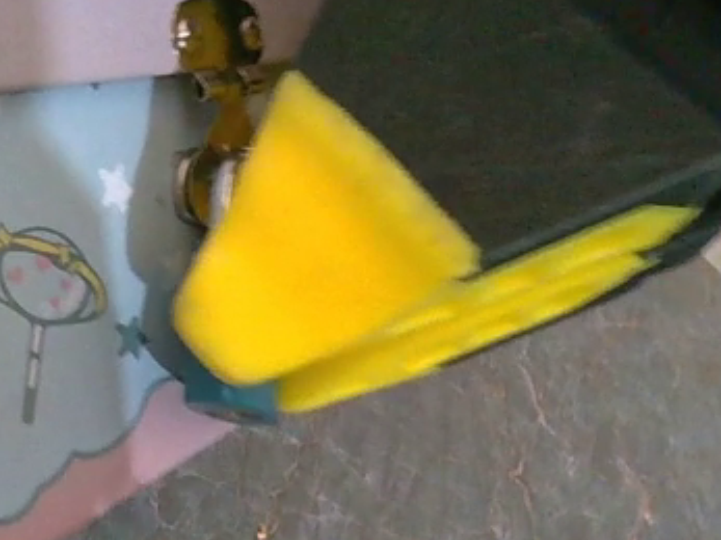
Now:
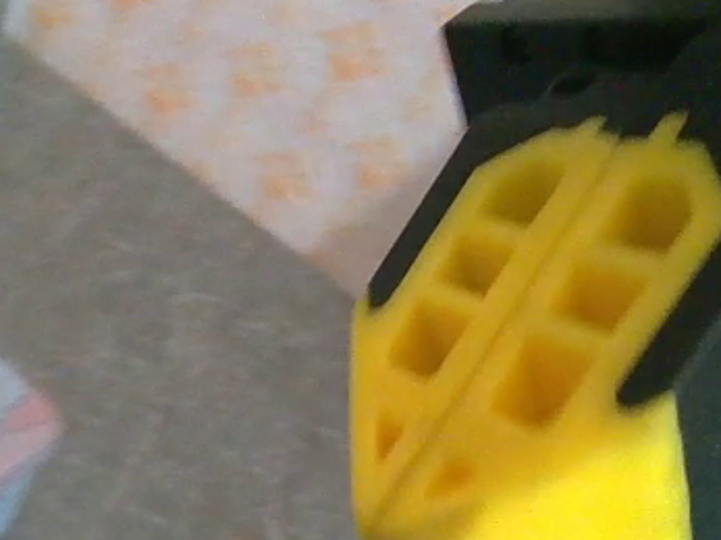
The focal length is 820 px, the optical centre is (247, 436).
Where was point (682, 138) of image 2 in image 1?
moved
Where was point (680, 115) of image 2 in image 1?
moved
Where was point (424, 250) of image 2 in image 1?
moved
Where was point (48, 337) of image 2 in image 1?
hidden
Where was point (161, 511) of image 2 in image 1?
hidden
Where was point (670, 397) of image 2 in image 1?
moved
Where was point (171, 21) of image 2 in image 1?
out of view
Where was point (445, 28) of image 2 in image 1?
moved
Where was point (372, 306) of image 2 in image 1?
moved
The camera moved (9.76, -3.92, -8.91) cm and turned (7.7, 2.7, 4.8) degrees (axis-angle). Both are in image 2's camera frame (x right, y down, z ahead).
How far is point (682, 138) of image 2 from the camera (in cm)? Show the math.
Same point in image 1: it moved, so can't triangulate
Estimated depth ≈ 9.9 cm
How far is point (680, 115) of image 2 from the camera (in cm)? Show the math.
Same point in image 1: it moved, so can't triangulate
Estimated depth ≈ 10.1 cm
